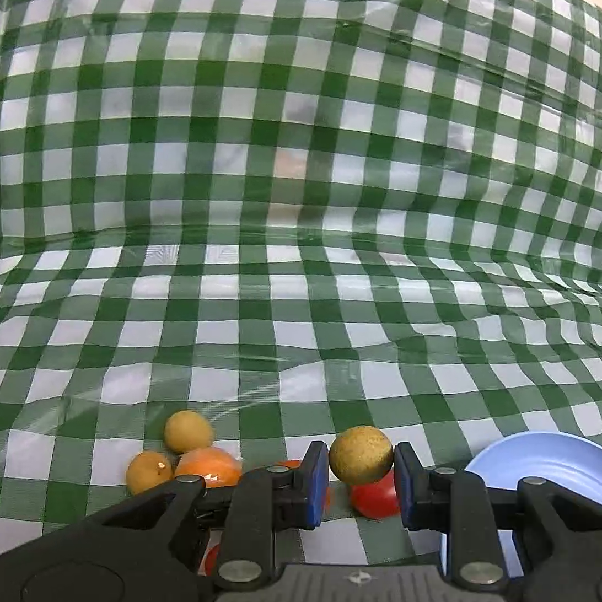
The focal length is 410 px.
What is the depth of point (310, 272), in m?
0.375
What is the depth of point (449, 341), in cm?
34.8
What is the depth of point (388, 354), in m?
0.318
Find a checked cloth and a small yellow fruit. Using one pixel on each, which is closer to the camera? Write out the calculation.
Checked cloth: pixel (446, 217), depth ≈ 45.5 cm
Small yellow fruit: pixel (360, 456), depth ≈ 14.6 cm
Comparison: 14.6 < 45.5
Answer: small yellow fruit
